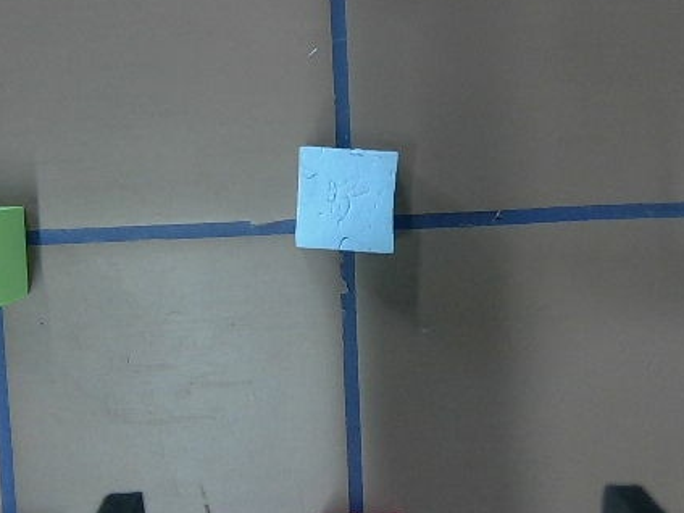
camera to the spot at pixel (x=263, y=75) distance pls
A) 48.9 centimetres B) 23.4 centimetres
A) 48.9 centimetres
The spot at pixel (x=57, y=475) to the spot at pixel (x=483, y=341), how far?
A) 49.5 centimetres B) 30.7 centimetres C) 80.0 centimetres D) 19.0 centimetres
B) 30.7 centimetres
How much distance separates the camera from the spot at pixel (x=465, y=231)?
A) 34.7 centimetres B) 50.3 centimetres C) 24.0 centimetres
B) 50.3 centimetres
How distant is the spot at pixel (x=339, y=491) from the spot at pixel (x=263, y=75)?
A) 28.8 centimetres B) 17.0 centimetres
A) 28.8 centimetres
